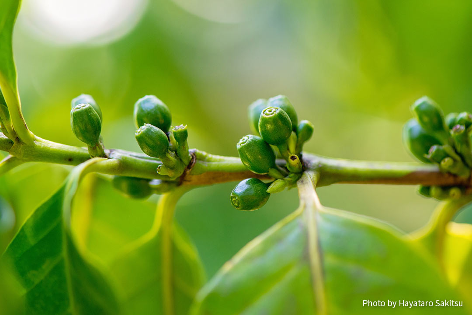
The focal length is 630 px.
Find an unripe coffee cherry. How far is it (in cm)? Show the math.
Pixel: (431, 118)
Edges: (418, 99), (447, 142)
Apparent size = √((447 − 418)² + (142 − 99)²) = 52 px
Actual size ≈ 1.0 cm
Depth = focal length × actual size / apparent size = 630 × 1.0 / 52 = 12.1 cm
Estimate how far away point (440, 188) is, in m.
0.12
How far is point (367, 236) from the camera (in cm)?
9.5
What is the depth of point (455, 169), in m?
0.12
